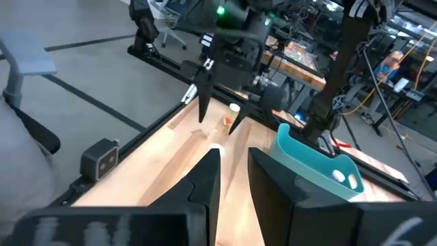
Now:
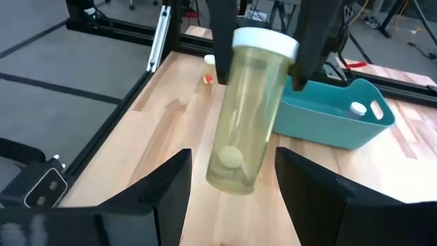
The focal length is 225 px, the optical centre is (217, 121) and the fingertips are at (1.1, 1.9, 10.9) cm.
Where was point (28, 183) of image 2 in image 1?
[101, 151]
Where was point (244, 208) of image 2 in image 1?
[237, 223]
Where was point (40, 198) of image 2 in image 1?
[103, 164]
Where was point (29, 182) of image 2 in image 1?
[102, 151]
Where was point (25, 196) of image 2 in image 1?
[99, 159]
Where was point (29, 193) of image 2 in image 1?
[101, 158]
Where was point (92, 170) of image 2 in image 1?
[131, 160]
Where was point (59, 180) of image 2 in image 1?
[115, 157]
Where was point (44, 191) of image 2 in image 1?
[106, 161]
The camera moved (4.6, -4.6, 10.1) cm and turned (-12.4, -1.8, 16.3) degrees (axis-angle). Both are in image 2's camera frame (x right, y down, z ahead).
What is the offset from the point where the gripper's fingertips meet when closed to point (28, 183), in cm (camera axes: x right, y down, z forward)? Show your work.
In image 1: (101, 151)
Lens distortion: small
Without the rotation = (101, 151) rotated by (12.4, 1.8, -16.3) degrees = (118, 132)
Disparity in x = 118 − 28 = 90 px
Pixels from centre = 118 − 217 = -99 px
Depth = (focal length × move right − pixels from centre × move ahead) ÷ disparity = (225 × 4.6 − (-99) × 10.1) ÷ 90 = (1035 − (-999.9)) ÷ 90 = 2034.9 ÷ 90 = 22.6 cm
Right of the camera ≈ -19.2 cm
Down from the camera ≈ 6.4 cm
Offset = (right, down, depth) − fingertips = (-19.2, 6.4, 22.6) − (1.1, 1.9, 10.9) = (-20.3, 4.5, 11.7) cm
Would the fingertips close on that exact spot? no
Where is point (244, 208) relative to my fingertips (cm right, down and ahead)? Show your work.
In image 1: (237, 223)
Lens distortion: small
Without the rotation = (237, 223) rotated by (12.4, 1.8, -16.3) degrees = (262, 160)
Disparity in y = 160 − 208 = -48 px
Pixels from centre = 160 − 121 = 39 px
Depth = (focal length × move down − pixels from centre × move ahead) ÷ disparity = (225 × (-4.6) − 39 × 10.1) ÷ (-48) = (-1035 − 393.9) ÷ (-48) = -1428.9 ÷ (-48) = 29.8 cm
Right of the camera = (x − centre x) × depth ÷ focal length = (244 − 217) × 29.8 ÷ 225 = 3.6 cm
Down from the camera = (y − centre y) × depth ÷ focal length = (208 − 121) × 29.8 ÷ 225 = 11.5 cm
Offset = (right, down, depth) − fingertips = (3.6, 11.5, 29.8) − (1.1, 1.9, 10.9) = (2.5, 9.6, 18.9) cm
Would the fingertips close on that exact spot? no
